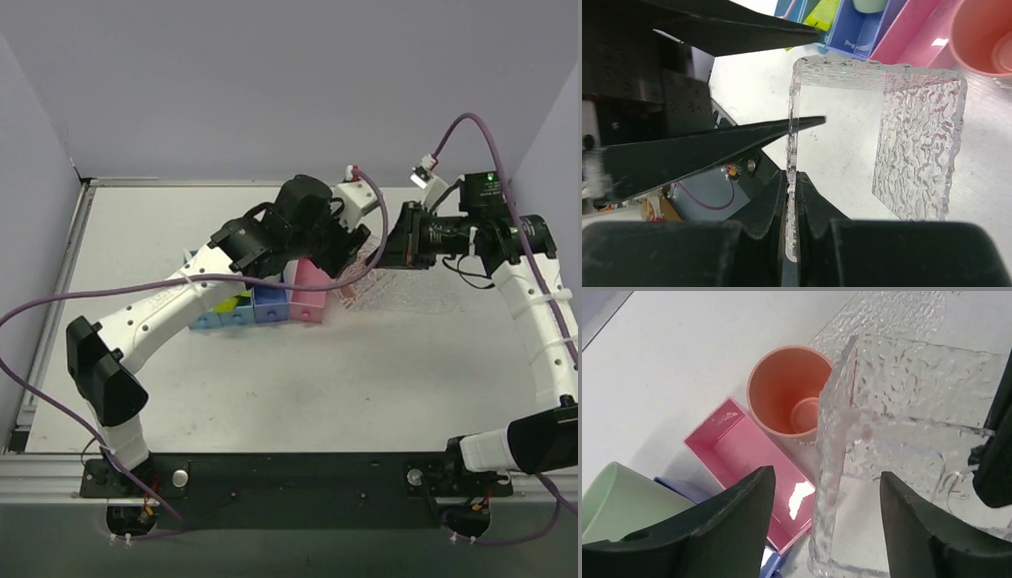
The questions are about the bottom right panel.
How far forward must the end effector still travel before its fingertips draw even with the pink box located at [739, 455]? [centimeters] 17
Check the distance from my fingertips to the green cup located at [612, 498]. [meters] 0.22
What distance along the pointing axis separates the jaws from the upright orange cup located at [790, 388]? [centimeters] 21
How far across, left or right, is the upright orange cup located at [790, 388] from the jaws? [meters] left 0.05
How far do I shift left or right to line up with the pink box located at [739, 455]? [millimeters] left 123
